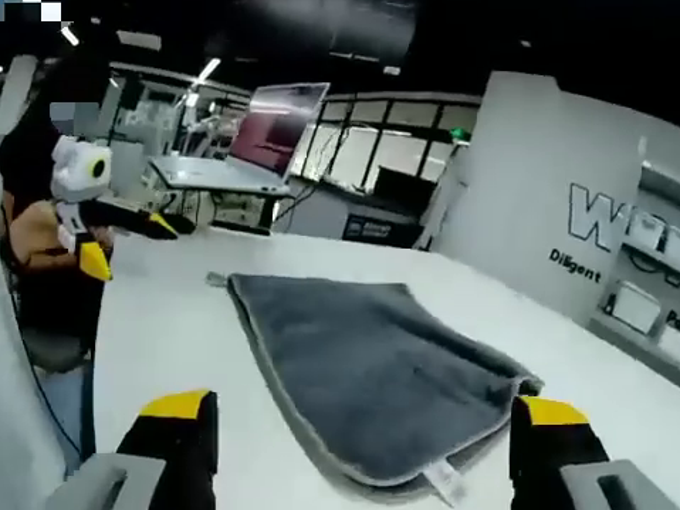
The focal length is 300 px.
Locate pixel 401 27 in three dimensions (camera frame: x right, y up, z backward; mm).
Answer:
(118, 470, -479)

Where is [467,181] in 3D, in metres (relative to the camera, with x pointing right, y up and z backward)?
(1.287, 0.757, -2.788)

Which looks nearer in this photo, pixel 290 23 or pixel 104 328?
pixel 104 328

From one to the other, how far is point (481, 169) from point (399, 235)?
1.083 metres

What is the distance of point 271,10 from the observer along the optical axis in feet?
1.894

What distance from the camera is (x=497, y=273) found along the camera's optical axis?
2605mm

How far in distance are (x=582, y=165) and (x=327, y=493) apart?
3020mm

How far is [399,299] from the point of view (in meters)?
0.517

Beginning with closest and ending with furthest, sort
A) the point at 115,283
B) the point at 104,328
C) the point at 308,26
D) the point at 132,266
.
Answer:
the point at 104,328
the point at 115,283
the point at 132,266
the point at 308,26

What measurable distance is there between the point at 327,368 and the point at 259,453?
121mm

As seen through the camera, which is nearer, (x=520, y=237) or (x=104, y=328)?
(x=104, y=328)

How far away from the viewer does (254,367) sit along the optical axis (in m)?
0.275

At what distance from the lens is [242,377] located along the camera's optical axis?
256 millimetres

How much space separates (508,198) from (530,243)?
0.481 m

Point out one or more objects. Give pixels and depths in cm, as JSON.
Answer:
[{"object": "towel", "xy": [376, 377], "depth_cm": 29.6}]

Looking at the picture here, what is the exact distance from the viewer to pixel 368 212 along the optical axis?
2.571 m

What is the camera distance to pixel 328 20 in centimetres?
53.0

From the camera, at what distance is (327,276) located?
0.589 meters
